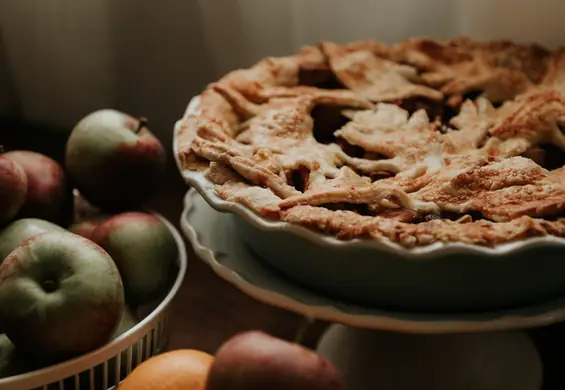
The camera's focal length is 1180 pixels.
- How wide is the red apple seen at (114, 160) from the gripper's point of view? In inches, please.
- 3 inches
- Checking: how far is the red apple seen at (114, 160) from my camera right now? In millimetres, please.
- 813 millimetres
